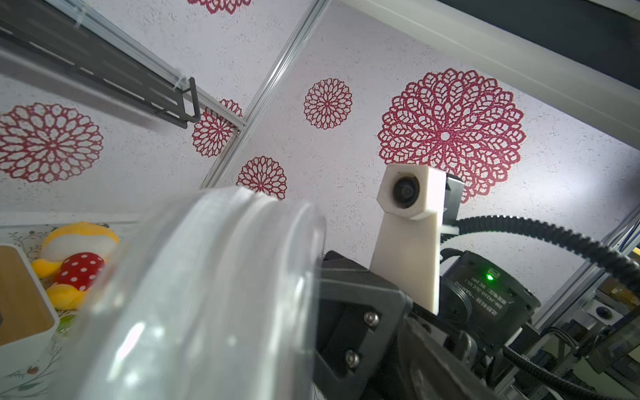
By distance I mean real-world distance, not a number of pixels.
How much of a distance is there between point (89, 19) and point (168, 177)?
0.428m

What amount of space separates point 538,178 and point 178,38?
0.933m

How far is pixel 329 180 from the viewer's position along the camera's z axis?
779 mm

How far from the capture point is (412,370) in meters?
0.081

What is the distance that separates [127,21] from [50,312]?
1.606 ft

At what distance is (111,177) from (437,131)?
89.6cm

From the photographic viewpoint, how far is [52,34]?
0.305 m

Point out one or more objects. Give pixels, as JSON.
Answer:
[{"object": "pouch wall", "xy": [206, 299]}]

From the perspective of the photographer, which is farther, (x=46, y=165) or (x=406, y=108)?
(x=406, y=108)

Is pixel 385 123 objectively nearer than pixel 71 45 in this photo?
No

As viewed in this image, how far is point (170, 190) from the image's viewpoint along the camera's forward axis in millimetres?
745

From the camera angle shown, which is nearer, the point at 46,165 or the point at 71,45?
the point at 71,45

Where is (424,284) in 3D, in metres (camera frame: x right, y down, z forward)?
(0.057, 0.044, 0.131)

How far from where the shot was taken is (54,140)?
43.0 centimetres

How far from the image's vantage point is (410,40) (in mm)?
709

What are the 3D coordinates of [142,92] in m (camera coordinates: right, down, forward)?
(-0.359, -0.204, 0.442)

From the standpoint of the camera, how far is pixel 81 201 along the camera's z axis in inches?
20.96

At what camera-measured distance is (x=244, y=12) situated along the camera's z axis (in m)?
0.602
